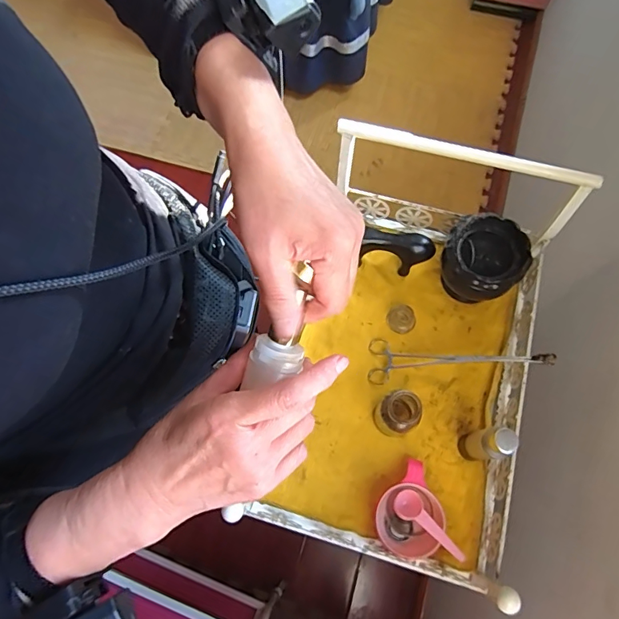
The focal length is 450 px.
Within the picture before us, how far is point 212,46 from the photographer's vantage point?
0.874ft

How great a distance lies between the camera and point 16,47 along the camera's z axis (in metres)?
0.206

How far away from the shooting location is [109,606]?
0.274 m

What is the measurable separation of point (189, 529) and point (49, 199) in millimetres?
1179

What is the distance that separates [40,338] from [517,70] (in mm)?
1843

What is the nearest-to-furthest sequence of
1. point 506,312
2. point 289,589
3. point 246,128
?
point 246,128, point 506,312, point 289,589

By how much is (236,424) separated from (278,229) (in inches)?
4.62

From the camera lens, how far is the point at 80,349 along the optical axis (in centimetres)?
32.6

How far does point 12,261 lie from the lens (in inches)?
8.20

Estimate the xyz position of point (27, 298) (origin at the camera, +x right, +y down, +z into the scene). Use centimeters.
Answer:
(-13.3, -0.5, 21.1)

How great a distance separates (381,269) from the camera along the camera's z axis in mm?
724

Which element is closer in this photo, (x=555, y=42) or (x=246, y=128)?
(x=246, y=128)

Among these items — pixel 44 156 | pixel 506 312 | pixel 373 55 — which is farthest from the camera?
pixel 373 55

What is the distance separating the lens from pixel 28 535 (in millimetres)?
282

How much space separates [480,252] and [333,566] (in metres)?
0.910

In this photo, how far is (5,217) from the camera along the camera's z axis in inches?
8.07

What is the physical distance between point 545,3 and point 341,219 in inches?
73.46

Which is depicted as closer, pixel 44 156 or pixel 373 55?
pixel 44 156

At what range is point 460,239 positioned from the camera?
0.642 metres

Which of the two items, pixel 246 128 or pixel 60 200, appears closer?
pixel 60 200

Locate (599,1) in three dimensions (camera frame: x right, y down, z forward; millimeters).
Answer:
(1000, -1063, 1542)

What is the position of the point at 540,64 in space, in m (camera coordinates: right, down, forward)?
(0.930, -0.985, 1.799)

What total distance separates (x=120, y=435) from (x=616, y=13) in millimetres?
2003
